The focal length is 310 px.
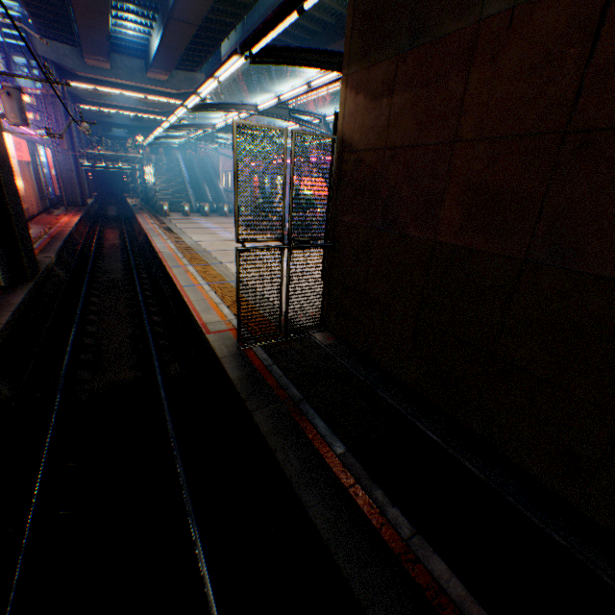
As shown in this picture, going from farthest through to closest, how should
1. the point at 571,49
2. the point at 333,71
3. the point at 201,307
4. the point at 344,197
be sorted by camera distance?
the point at 201,307, the point at 333,71, the point at 344,197, the point at 571,49

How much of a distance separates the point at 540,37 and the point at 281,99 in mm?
10424

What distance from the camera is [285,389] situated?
6117mm

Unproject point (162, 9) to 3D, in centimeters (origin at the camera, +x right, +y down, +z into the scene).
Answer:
(-1033, -2132, 2197)

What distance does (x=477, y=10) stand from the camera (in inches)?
167

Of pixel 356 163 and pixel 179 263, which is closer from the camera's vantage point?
pixel 356 163

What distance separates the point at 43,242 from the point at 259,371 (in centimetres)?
1787

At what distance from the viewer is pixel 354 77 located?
646 centimetres

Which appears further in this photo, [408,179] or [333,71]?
[333,71]

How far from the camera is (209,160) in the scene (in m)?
43.1

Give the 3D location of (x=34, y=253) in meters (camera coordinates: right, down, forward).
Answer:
(-10.40, -2.06, 11.70)

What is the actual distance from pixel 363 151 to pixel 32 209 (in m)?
28.5

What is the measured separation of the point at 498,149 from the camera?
4.26 metres

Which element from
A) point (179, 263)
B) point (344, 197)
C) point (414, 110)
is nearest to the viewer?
point (414, 110)

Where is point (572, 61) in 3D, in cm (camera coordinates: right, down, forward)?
(299, -279, 347)

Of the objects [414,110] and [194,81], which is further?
[194,81]

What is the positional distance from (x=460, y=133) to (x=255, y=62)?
5206 mm

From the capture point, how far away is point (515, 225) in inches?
165

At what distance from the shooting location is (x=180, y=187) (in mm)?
38531

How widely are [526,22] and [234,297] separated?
9.30 m

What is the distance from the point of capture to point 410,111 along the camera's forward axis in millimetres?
5387

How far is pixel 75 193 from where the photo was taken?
34.8 meters

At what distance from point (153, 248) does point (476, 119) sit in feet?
63.7
